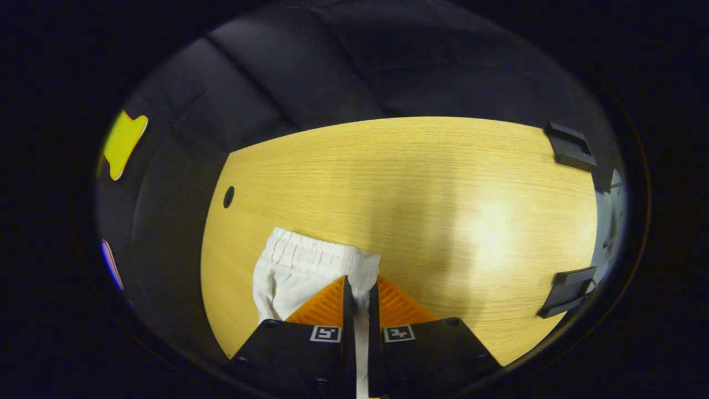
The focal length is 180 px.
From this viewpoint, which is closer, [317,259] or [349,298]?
[349,298]

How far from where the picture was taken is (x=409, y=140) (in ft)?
0.566

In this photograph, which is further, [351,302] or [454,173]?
[454,173]

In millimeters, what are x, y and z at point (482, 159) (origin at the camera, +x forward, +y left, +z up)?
(134, -122, 49)

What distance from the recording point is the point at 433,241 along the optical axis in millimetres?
133

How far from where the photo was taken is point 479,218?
12.2 centimetres

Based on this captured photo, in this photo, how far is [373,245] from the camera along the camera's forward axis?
15.3cm

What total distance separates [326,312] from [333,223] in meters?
0.105

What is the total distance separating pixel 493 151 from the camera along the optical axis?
0.431 ft

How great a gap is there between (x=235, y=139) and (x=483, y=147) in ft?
2.012

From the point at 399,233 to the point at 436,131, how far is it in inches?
5.01

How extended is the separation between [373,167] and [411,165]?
4.0cm

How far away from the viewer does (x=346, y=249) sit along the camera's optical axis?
0.149 m

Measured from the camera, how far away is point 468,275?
0.111 metres

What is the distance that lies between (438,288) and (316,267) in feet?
0.355

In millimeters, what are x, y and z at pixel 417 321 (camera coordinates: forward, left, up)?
(70, -33, -71)

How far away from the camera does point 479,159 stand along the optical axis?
0.444 ft

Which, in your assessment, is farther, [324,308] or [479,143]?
[479,143]

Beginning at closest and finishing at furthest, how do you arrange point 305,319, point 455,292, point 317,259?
point 305,319, point 455,292, point 317,259

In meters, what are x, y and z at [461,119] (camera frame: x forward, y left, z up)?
(0.154, -0.121, 0.108)

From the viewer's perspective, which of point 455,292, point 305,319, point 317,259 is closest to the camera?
point 305,319

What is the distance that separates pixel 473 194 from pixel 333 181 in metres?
0.143

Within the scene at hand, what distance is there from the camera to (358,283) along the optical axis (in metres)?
0.119
